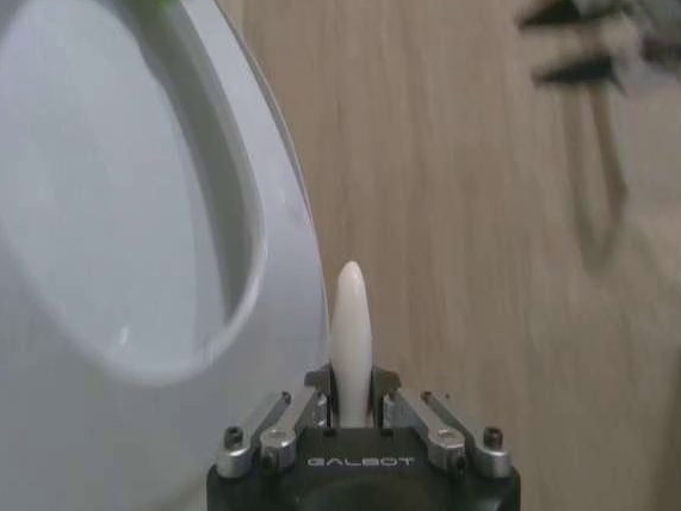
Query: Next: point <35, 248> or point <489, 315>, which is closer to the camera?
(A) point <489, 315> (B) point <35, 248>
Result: (B) point <35, 248>
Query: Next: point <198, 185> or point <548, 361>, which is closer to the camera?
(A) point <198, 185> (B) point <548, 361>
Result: (A) point <198, 185>
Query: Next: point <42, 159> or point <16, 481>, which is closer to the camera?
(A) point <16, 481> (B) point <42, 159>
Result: (A) point <16, 481>
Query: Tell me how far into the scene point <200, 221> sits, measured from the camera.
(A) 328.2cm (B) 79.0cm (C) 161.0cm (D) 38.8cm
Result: (D) 38.8cm
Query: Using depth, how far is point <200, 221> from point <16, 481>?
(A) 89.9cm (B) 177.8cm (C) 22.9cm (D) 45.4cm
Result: (C) 22.9cm
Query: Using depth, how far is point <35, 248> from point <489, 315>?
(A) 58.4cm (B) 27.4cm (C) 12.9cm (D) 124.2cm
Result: (A) 58.4cm
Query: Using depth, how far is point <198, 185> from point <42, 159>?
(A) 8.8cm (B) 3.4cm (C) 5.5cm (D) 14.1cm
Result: (D) 14.1cm
